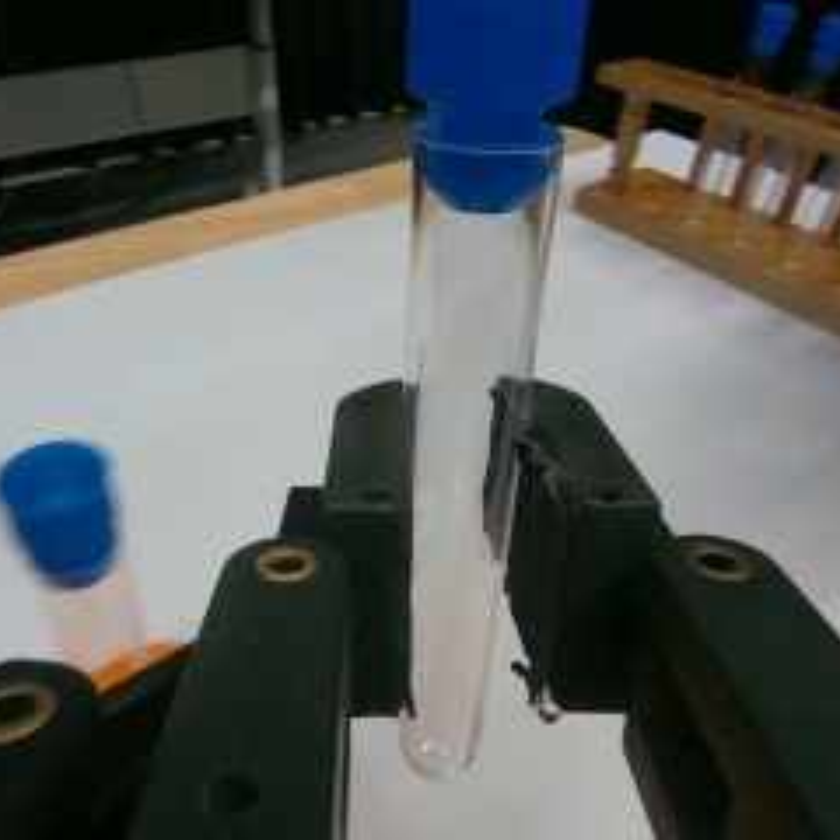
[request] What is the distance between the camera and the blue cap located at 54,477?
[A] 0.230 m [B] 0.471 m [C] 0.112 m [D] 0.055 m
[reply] [C]
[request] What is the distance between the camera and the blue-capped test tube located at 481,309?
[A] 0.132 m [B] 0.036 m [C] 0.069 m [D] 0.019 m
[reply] [C]
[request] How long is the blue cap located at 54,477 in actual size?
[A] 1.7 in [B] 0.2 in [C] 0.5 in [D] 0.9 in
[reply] [D]
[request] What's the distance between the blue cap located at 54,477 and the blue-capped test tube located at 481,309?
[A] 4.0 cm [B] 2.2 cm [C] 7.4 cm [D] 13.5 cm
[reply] [C]
